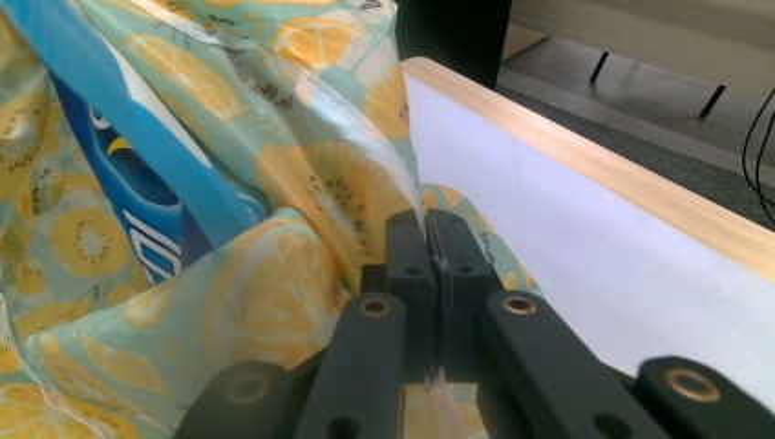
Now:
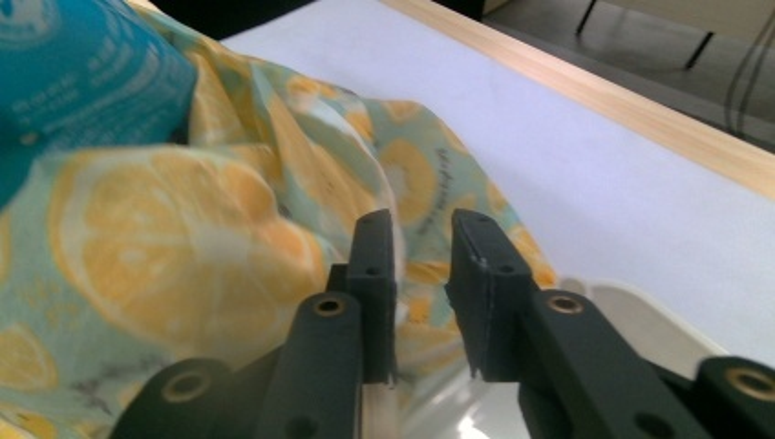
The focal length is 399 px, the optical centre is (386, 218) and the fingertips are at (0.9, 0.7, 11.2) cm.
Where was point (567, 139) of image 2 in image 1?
[584, 219]
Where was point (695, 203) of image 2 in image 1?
[707, 288]
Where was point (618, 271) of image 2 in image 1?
[636, 352]
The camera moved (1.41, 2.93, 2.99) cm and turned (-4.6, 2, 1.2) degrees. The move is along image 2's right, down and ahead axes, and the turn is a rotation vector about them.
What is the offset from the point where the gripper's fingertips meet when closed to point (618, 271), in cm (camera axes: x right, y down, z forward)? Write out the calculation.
Same point in image 1: (636, 352)
Lens distortion: small
Corrected for the turn = (636, 352) rotated by (4.6, -2, -1.2) degrees = (614, 310)
Parallax in y = 310 - 271 = 39 px
Pixels from centre = 310 - 218 = 92 px
Depth = (focal length * move down - pixels from centre * move ahead) / parallax = (399 * 2.93 - 92 * 2.99) / 39 = (1169.07 - 275.08) / 39 = 893.99 / 39 = 22.9 cm
Right of the camera = (x - centre x) * depth / focal length = (618 - 386) * 22.9 / 399 = 13.3 cm
Down from the camera = (y - centre y) * depth / focal length = (271 - 218) * 22.9 / 399 = 3.0 cm
Offset = (right, down, depth) - fingertips = (13.3, 3.0, 22.9) - (0.9, 0.7, 11.2) = (12.4, 2.3, 11.7) cm
Would the fingertips close on that exact spot? no
